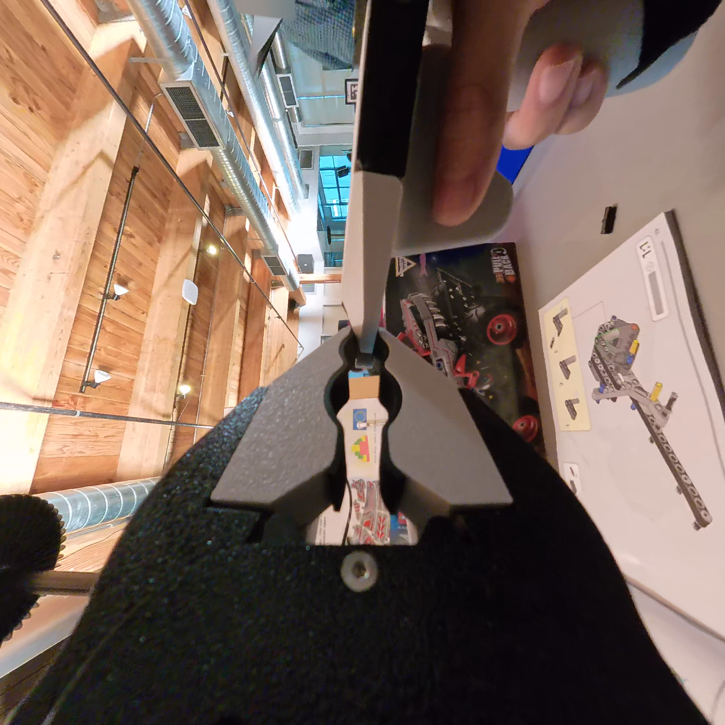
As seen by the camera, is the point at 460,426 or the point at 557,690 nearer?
the point at 557,690

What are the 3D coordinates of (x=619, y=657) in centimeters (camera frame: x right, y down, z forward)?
(3.7, 4.2, 4.4)

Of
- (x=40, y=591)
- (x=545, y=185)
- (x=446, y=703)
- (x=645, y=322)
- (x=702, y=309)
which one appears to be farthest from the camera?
(x=40, y=591)

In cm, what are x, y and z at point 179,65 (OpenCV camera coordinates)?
(-169.7, -275.5, 282.2)

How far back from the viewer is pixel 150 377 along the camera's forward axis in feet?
10.81

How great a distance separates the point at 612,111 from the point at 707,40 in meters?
0.06

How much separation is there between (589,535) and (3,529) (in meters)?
1.33

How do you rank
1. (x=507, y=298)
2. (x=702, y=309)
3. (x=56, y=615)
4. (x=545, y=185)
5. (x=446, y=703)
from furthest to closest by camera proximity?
(x=56, y=615) → (x=507, y=298) → (x=545, y=185) → (x=702, y=309) → (x=446, y=703)

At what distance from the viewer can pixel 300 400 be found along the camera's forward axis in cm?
9.1

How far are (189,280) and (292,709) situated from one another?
13.641ft

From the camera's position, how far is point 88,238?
236.8cm

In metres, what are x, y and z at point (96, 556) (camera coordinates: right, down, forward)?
(-1.924, 1.400, 2.197)

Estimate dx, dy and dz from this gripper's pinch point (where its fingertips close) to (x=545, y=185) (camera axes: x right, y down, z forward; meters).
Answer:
(0.161, -0.141, 0.115)

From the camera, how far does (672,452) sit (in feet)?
0.50

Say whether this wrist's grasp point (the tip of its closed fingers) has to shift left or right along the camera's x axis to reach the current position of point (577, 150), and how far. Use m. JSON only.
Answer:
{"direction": "right", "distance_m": 0.159}

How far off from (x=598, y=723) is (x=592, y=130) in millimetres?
297

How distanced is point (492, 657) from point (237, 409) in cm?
7.6

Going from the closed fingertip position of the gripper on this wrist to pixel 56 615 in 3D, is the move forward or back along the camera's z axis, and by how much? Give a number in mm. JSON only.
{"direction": "forward", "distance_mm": 1599}

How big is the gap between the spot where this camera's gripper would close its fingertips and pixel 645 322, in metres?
0.16

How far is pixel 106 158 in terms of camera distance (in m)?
2.54

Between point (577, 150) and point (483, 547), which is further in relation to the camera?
point (577, 150)

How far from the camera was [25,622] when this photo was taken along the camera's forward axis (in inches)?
61.49

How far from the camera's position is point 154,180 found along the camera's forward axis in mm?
3588

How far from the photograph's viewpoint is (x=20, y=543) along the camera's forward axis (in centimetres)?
85.2

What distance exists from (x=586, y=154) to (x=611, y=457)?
0.21m

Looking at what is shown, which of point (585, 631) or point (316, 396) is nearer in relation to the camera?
point (585, 631)

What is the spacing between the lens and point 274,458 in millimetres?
73
